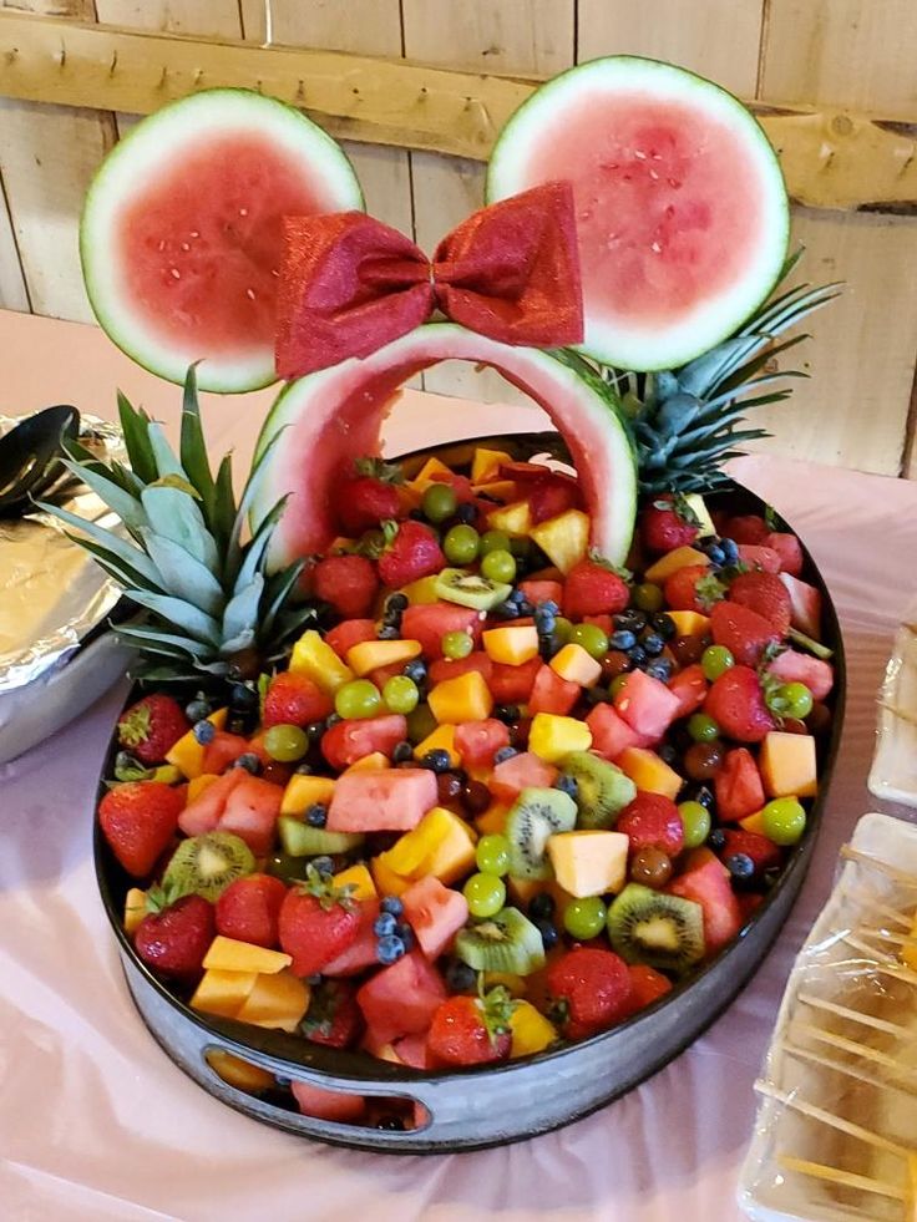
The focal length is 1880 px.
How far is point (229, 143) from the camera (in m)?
0.954
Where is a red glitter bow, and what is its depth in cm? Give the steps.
Location: (404, 287)
Edges: (279, 302), (578, 259)
Size in the image = √((578 − 279)² + (302 − 259)²) = 302 px
True size ≈ 14.9 cm
Distance = focal length × true size / size in the image = 1880 × 14.9 / 302 = 92.8 cm
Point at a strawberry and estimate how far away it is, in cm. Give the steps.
Location: (317, 922)
Edges: (307, 974), (325, 877)
Size in the image = √((325 − 307)² + (974 − 877)²) = 99 px
True size ≈ 4.3 cm
Distance = focal length × true size / size in the image = 1880 × 4.3 / 99 = 81.7 cm
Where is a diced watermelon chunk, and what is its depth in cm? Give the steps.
Location: (381, 800)
Edges: (328, 811), (435, 789)
Size in the image = √((435 − 328)² + (811 − 789)²) = 109 px
True size ≈ 5.1 cm
Distance = focal length × true size / size in the image = 1880 × 5.1 / 109 = 88.0 cm
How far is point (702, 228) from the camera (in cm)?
99.0
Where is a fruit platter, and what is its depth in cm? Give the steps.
Location: (459, 618)
Edges: (429, 1149), (533, 95)
Size in the image = √((533 − 429)² + (1149 − 95)²) = 1059 px
True size ≈ 53.2 cm
Distance = focal length × true size / size in the image = 1880 × 53.2 / 1059 = 94.4 cm
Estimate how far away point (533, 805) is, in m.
0.870
